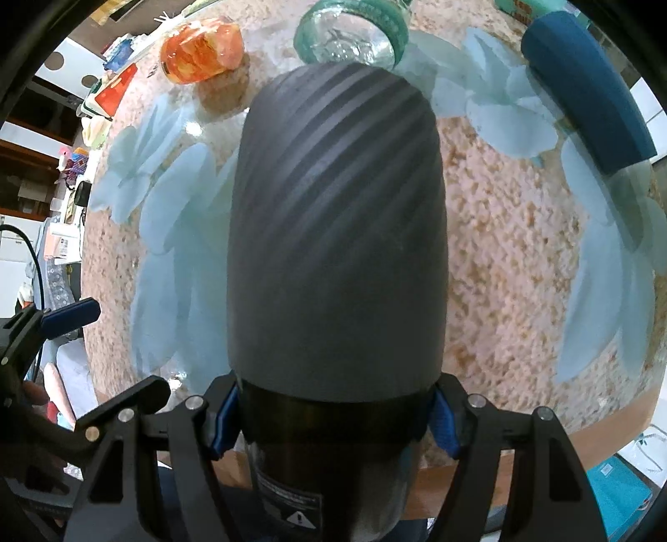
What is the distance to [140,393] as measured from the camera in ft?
0.322

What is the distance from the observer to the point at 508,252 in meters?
0.129

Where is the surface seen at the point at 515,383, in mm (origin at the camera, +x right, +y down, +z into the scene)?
(115, 64, 126)

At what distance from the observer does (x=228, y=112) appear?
0.553 feet

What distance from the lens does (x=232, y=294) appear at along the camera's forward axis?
3.11 inches

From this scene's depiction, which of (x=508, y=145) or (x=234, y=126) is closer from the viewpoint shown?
(x=508, y=145)

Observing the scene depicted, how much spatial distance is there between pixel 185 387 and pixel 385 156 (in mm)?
214

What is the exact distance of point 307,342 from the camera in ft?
0.213

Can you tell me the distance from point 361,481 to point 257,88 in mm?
261

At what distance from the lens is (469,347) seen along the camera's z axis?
0.133 meters

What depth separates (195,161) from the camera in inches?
6.82

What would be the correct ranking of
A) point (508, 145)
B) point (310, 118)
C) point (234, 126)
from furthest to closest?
point (234, 126) → point (508, 145) → point (310, 118)

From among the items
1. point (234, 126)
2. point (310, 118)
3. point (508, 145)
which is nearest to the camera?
point (310, 118)

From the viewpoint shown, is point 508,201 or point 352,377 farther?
point 508,201

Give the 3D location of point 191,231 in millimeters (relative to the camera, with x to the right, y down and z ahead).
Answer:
(-111, -40, 172)

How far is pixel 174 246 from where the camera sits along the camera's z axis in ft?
0.575

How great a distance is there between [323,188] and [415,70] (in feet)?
0.552

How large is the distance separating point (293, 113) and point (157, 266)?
185 millimetres

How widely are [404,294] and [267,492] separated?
84mm

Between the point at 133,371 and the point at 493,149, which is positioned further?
the point at 133,371

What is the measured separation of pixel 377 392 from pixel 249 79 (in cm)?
25.2

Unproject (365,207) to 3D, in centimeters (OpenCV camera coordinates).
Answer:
(0.8, -1.9, 6.3)

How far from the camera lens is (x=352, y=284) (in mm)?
64
